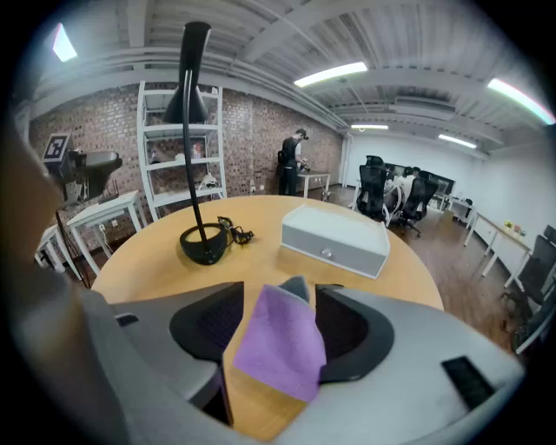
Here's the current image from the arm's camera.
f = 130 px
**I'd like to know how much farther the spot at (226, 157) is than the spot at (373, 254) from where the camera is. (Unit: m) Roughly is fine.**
1.9

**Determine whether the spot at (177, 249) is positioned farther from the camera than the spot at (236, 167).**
no

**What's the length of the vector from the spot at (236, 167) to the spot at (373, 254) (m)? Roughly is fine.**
2.6

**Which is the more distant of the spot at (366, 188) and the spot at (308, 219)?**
spot at (366, 188)

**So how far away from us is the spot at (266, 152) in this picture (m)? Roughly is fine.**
2.7

